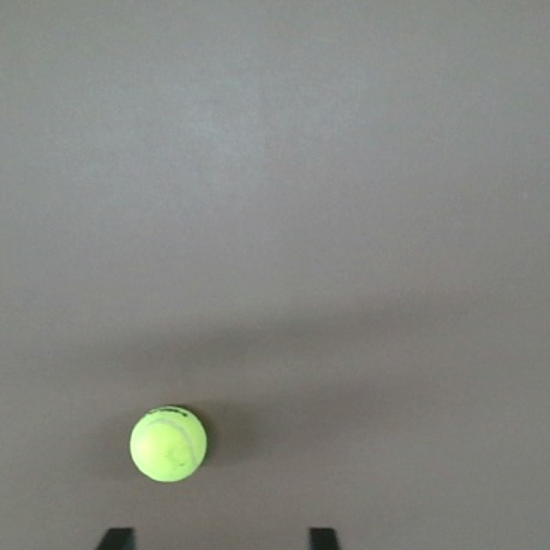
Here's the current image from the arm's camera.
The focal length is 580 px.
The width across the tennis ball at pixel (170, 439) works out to 0.063 metres.
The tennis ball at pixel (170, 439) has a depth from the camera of 0.478 metres.
